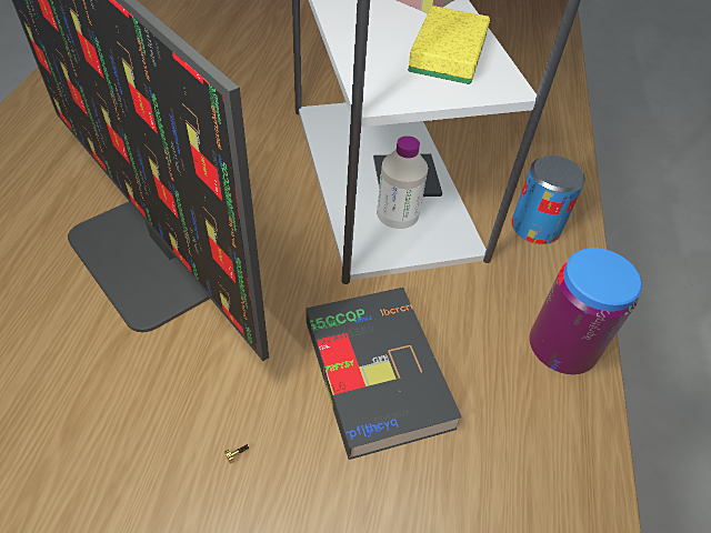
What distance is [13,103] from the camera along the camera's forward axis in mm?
1019

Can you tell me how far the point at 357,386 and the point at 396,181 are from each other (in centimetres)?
28.2

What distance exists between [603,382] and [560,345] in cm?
8.7

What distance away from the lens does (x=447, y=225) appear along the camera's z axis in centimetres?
86.8

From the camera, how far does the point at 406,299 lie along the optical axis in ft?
2.471

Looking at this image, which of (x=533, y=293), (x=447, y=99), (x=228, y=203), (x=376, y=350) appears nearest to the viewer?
(x=228, y=203)

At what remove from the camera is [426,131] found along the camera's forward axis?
3.312 feet

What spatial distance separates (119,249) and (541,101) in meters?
0.566

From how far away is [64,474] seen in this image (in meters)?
0.622

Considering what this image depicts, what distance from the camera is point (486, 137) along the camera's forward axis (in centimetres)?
102.7

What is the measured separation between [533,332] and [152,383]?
46.0 cm

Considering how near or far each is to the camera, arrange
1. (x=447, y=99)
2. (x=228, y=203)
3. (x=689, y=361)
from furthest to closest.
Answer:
(x=689, y=361)
(x=447, y=99)
(x=228, y=203)

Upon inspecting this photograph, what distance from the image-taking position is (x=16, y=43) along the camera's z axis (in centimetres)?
228.1

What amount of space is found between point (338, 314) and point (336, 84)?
1.781 ft

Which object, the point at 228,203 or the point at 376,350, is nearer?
the point at 228,203

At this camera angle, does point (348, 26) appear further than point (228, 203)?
Yes

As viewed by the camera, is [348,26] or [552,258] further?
[552,258]

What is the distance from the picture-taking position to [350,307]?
0.741 metres

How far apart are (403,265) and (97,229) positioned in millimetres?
427

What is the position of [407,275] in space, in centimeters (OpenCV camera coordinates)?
(7.1, 1.3, 81.9)

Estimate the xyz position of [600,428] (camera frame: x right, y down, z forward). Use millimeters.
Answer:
(281, 186, 687)

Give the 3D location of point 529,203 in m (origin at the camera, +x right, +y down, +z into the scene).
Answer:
(0.240, -0.087, 0.827)

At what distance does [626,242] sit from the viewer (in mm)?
1767
